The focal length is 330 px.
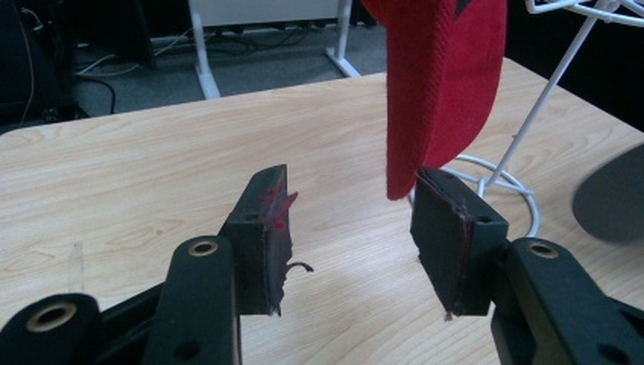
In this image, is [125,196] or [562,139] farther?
[562,139]

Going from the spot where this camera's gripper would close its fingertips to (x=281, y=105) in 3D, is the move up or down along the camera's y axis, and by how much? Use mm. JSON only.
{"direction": "up", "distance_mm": 112}

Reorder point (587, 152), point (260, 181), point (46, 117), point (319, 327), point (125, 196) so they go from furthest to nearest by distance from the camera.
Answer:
1. point (46, 117)
2. point (587, 152)
3. point (125, 196)
4. point (319, 327)
5. point (260, 181)

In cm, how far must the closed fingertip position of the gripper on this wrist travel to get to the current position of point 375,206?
22.5

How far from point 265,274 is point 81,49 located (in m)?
2.181

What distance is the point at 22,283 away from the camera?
0.245m

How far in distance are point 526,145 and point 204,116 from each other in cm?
41.9

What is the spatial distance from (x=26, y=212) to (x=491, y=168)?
47.4cm

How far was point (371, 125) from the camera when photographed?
1.421 ft

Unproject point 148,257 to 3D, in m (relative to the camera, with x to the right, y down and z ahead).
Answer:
(-0.143, 0.061, 0.269)

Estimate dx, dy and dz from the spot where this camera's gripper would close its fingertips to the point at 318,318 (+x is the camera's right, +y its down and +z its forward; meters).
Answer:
(-0.013, 0.094, 0.133)

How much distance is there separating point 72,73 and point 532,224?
1.875 meters

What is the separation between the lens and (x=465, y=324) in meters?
0.253

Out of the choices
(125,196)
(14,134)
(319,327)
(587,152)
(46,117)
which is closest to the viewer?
(319,327)

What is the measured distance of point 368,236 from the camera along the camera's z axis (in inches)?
12.00

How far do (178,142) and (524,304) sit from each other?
1.245 ft

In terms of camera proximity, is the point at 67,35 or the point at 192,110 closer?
the point at 192,110

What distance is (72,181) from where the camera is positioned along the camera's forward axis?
1.047 ft

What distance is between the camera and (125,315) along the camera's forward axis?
6.3cm

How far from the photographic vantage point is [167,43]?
181.2cm

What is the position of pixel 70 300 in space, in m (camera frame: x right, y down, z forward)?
(-0.044, 0.021, 0.057)

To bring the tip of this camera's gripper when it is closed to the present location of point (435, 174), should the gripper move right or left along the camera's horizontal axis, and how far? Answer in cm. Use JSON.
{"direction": "right", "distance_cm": 2.4}

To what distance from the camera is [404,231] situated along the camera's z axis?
31.3cm

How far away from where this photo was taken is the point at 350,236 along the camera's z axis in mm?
303

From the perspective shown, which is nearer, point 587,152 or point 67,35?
point 587,152

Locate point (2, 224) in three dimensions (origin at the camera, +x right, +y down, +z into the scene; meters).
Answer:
(-0.271, 0.035, 0.278)

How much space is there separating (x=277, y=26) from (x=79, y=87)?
1.155m
